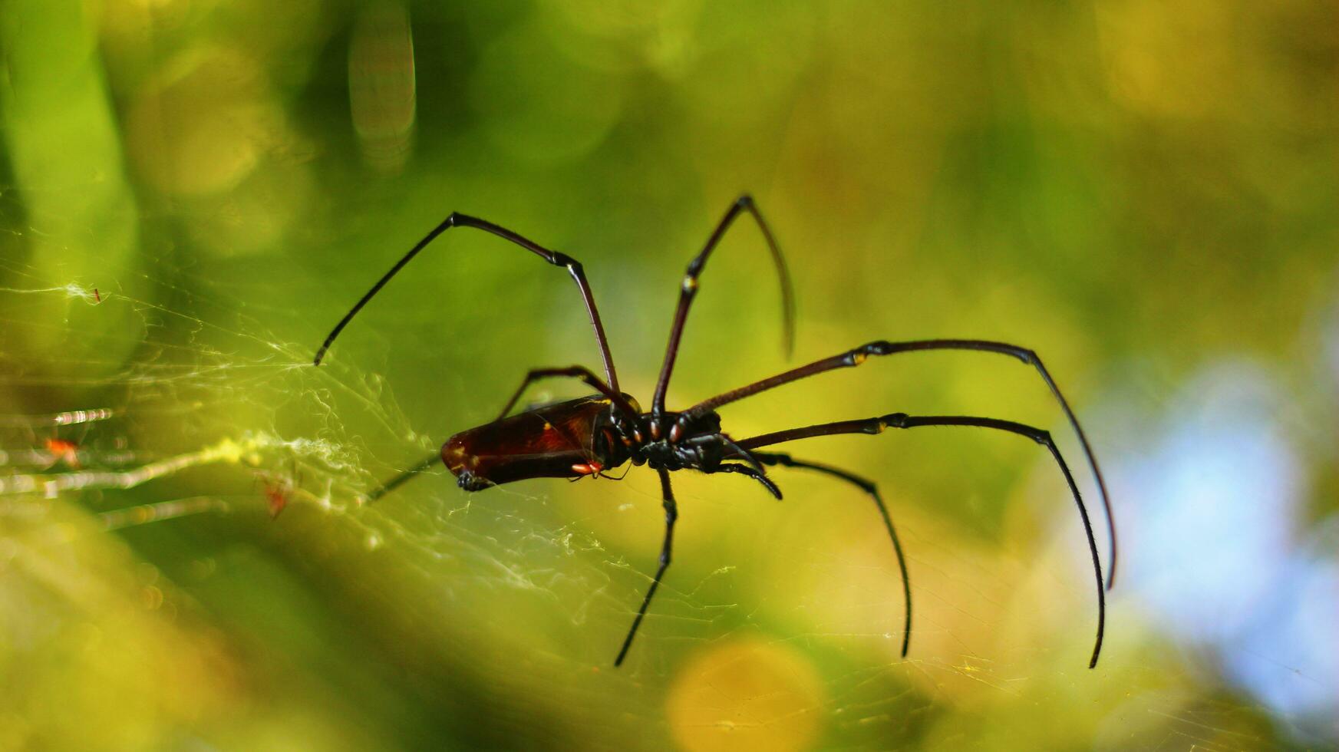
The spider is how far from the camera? 15.0 cm
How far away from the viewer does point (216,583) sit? 21.0 cm
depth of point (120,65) 19.2 cm
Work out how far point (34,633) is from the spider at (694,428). 15.4 cm
